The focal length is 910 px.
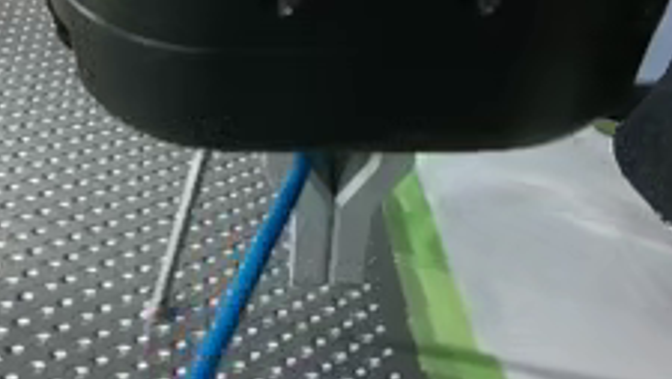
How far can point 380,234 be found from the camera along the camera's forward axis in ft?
2.051

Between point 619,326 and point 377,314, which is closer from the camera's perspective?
point 377,314

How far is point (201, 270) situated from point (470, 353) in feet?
0.541

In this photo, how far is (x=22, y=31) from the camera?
0.719 m

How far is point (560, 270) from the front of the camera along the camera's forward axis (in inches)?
26.54

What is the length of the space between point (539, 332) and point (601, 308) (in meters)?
0.079

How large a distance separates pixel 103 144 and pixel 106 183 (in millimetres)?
50

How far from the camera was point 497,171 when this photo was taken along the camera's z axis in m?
0.789

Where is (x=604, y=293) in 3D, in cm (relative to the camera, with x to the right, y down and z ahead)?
(19.1, 7.5, 66.7)

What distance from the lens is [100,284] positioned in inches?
18.94

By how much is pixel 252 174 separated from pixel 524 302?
205mm

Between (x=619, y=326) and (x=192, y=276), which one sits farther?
(x=619, y=326)

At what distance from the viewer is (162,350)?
45.2 centimetres

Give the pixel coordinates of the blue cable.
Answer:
[216,338]

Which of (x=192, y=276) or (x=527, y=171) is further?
(x=527, y=171)

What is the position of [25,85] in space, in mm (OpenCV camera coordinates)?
(-225, -76, 646)

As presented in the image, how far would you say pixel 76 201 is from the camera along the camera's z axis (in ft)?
1.776

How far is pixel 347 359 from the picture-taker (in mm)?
495
